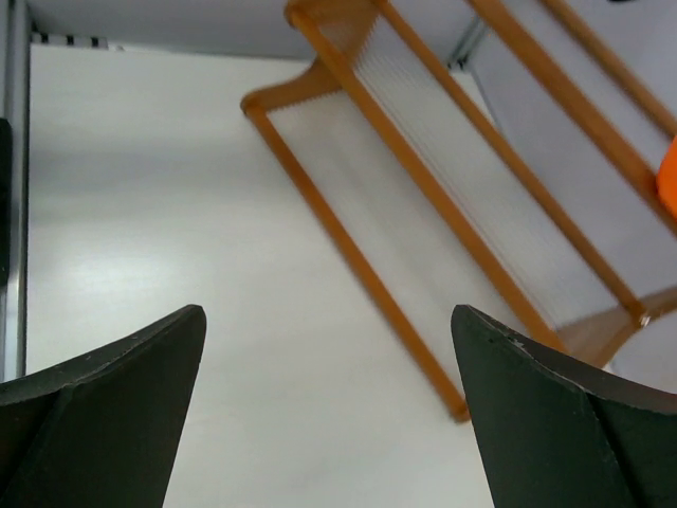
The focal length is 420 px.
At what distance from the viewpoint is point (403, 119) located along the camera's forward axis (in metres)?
0.659

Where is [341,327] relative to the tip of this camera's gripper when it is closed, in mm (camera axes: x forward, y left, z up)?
(338, -7, -62)

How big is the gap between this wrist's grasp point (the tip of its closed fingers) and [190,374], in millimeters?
50

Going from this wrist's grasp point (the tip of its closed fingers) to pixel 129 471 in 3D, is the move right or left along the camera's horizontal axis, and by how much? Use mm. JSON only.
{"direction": "left", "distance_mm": 44}

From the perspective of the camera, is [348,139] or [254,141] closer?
[254,141]

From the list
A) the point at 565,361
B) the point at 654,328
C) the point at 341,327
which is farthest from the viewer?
the point at 654,328

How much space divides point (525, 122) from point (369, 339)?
494 mm

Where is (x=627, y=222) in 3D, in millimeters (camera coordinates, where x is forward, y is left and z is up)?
(570, -403, 48)

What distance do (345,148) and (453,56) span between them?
0.392m

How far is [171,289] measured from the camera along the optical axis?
0.447 m

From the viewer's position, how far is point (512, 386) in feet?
0.329

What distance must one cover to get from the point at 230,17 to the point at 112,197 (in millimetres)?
356

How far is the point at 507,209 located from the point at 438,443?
370mm

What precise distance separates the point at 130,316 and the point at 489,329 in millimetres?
401

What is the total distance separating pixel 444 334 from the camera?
1.716 feet

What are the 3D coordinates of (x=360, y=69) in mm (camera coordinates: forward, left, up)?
(637, -34, 290)

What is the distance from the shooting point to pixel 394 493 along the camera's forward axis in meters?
0.427

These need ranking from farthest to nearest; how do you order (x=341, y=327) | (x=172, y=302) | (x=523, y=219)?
(x=523, y=219) → (x=341, y=327) → (x=172, y=302)

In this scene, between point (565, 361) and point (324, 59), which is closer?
point (565, 361)

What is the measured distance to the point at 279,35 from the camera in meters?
0.685

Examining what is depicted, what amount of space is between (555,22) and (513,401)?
0.401m

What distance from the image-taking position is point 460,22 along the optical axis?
756 millimetres

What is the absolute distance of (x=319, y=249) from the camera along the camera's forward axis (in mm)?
522

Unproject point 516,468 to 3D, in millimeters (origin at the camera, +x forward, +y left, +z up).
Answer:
(98, -43, -50)

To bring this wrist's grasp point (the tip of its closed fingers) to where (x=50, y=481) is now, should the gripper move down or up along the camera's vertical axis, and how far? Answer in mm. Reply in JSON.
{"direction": "down", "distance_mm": 17}

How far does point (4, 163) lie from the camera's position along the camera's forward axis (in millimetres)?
445
